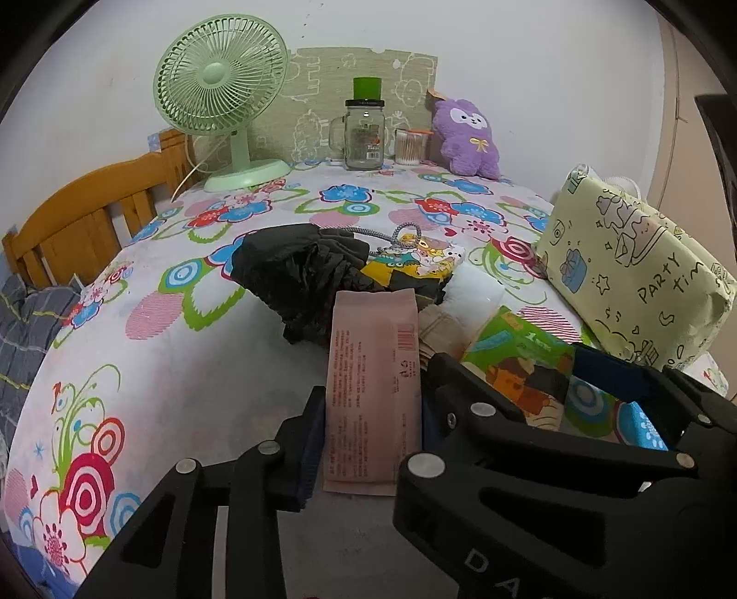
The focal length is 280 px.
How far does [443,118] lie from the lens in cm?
47.2

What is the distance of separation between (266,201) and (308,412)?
0.333 m

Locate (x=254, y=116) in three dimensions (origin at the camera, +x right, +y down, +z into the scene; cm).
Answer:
(-18.2, -32.0, 32.8)

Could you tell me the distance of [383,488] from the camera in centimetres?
9.6

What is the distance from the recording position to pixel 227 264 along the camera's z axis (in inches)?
8.57

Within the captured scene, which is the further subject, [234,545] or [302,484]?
[302,484]

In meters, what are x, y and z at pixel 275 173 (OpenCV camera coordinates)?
(-0.172, -0.265, 0.435)

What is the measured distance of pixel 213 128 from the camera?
0.309 meters

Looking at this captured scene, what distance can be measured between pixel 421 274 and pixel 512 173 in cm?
71.6

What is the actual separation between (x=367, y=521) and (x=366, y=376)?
5.9 centimetres

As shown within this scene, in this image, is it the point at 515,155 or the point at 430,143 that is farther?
the point at 515,155

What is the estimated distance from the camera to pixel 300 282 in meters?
0.132

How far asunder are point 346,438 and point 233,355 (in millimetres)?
86

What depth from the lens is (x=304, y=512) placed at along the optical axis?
0.090 metres

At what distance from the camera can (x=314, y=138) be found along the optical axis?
0.525 meters

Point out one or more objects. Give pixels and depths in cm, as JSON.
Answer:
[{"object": "black pouch", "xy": [295, 272], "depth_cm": 13.0}, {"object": "pink tissue pack", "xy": [373, 392], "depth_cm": 10.9}, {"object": "bed", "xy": [152, 360], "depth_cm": 13.8}]

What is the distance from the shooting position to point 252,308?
0.579 feet

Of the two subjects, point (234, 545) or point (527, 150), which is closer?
point (234, 545)
